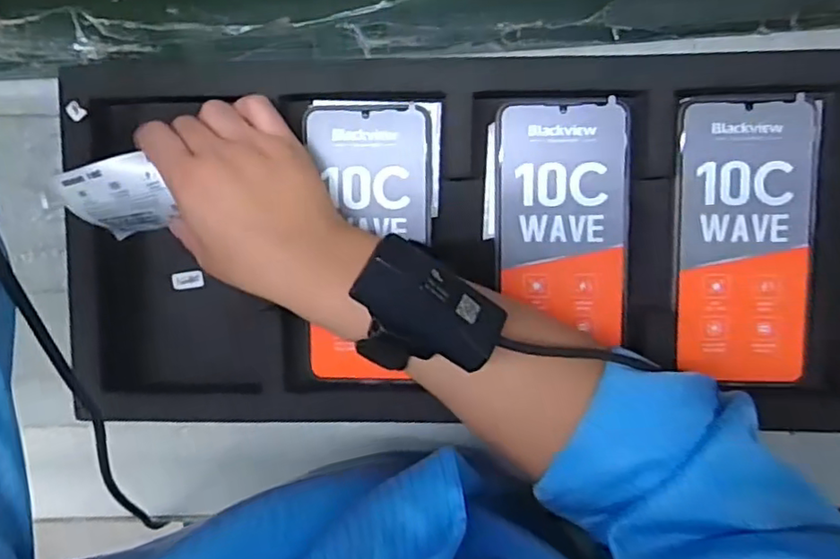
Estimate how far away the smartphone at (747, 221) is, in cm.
36.5
